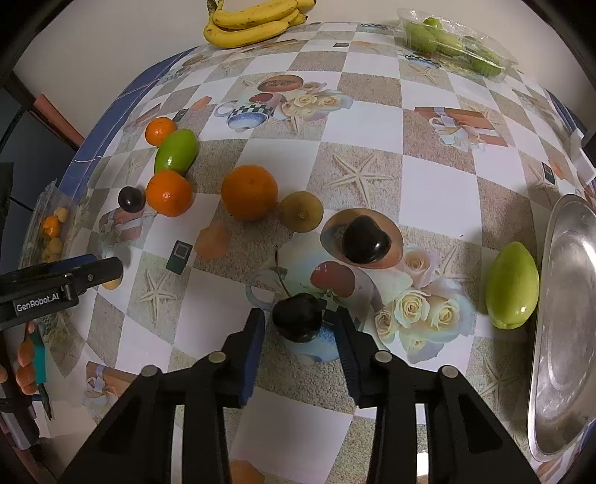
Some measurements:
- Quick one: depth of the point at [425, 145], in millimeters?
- Approx. 150 millimeters.
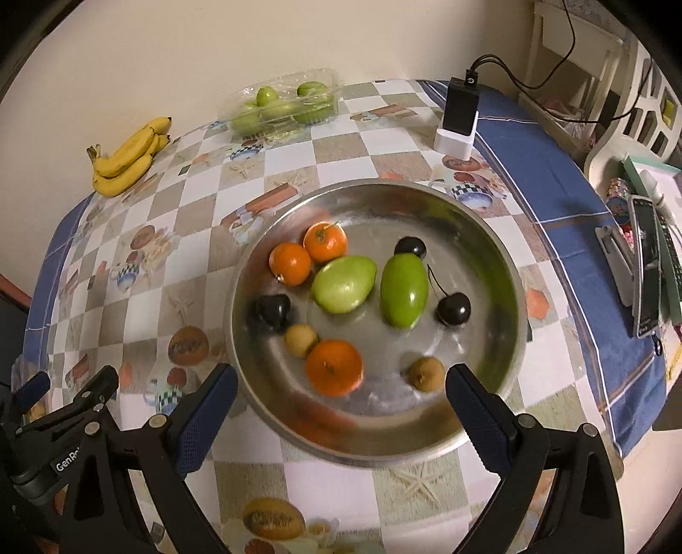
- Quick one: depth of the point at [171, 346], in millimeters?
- Approx. 222 millimeters.
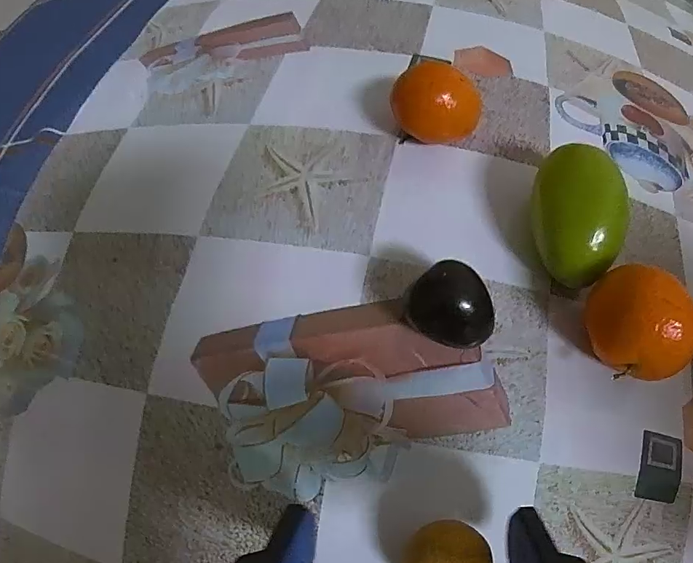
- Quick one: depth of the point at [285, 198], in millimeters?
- Approx. 173 millimeters.
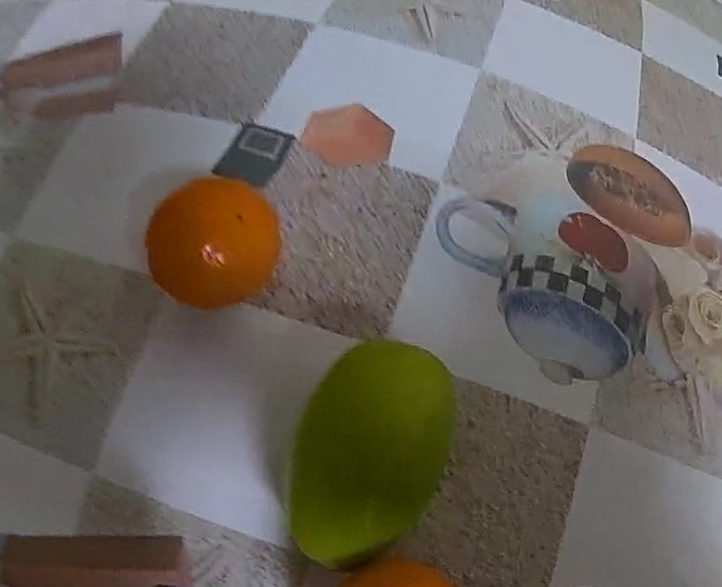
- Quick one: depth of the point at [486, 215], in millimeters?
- Approx. 184 millimeters.
